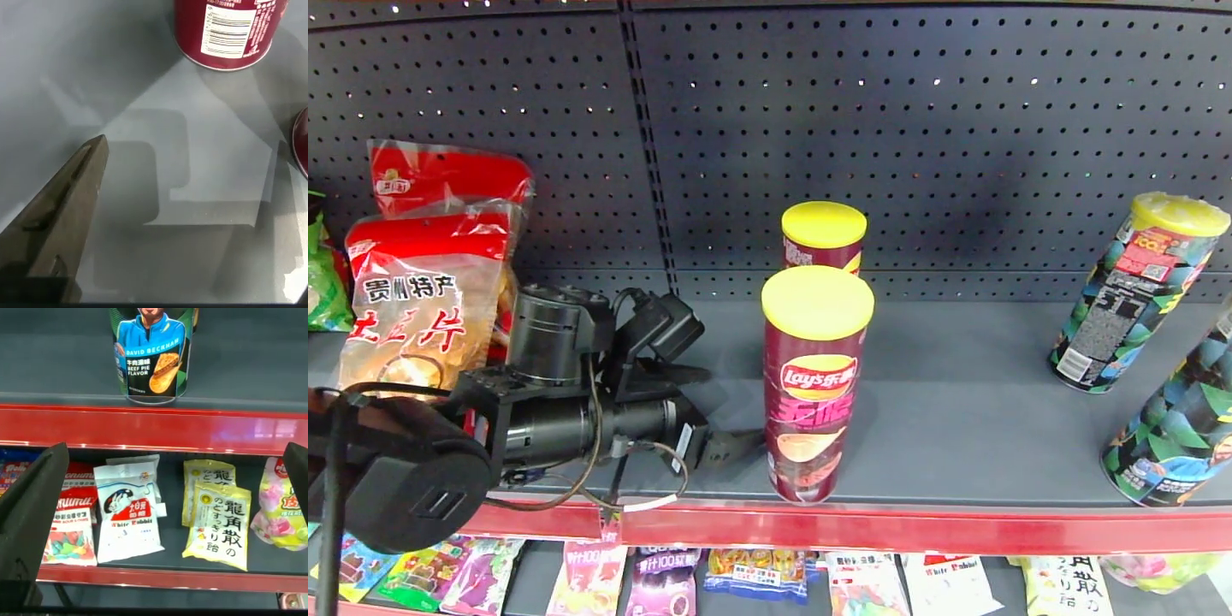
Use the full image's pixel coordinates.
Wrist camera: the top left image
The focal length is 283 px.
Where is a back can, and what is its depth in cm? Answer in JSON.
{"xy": [228, 31], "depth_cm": 14.8}
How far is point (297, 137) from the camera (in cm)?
15.8
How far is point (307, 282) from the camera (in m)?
0.143
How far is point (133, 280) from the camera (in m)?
0.138
